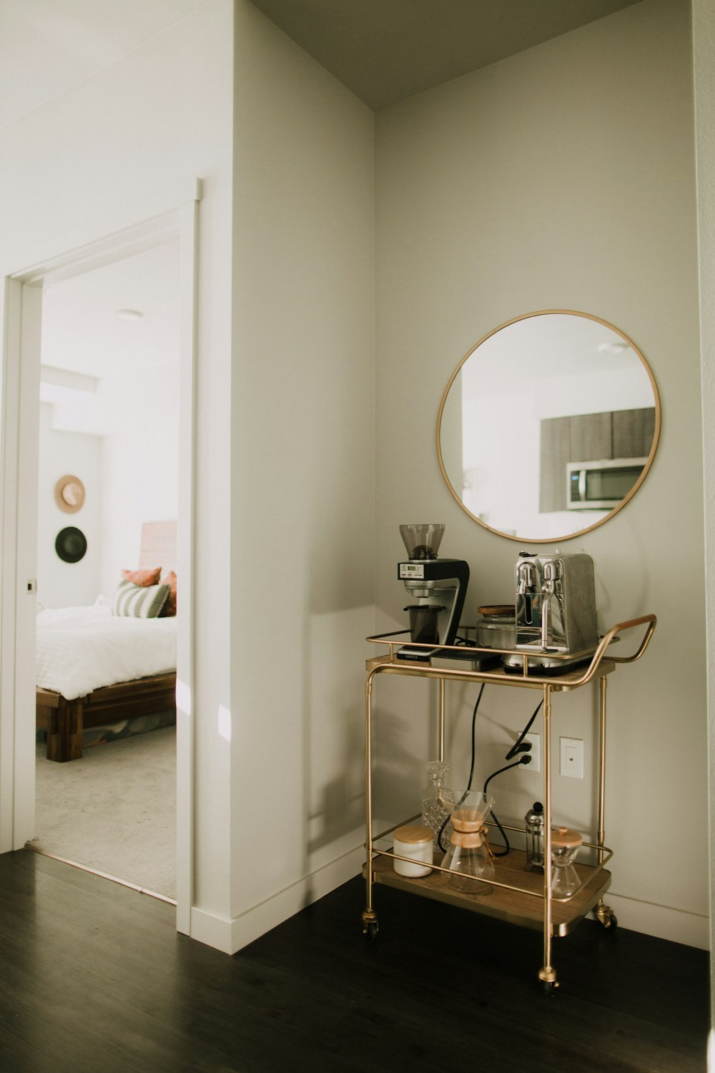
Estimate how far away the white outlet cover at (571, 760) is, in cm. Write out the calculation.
Opposite edges: (571, 738), (571, 778)
True span ≈ 12.1 cm
Apparent span = 778 - 738 = 40 px
Focal length ≈ 710 px
Distance = focal length · true span / apparent span = 710 · 12.1 / 40 = 214.8 cm
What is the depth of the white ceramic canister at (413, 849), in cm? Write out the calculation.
Opposite edges: (413, 824), (413, 878)
True span ≈ 15.3 cm
Apparent span = 878 - 824 = 54 px
Distance = focal length · true span / apparent span = 710 · 15.3 / 54 = 201.2 cm
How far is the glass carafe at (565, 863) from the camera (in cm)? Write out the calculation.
Opposite edges: (565, 827), (565, 900)
True span ≈ 19.5 cm
Apparent span = 900 - 827 = 73 px
Distance = focal length · true span / apparent span = 710 · 19.5 / 73 = 189.7 cm
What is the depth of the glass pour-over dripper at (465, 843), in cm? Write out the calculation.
Opposite edges: (469, 791), (469, 893)
True span ≈ 27.8 cm
Apparent span = 893 - 791 = 102 px
Distance = focal length · true span / apparent span = 710 · 27.8 / 102 = 193.5 cm
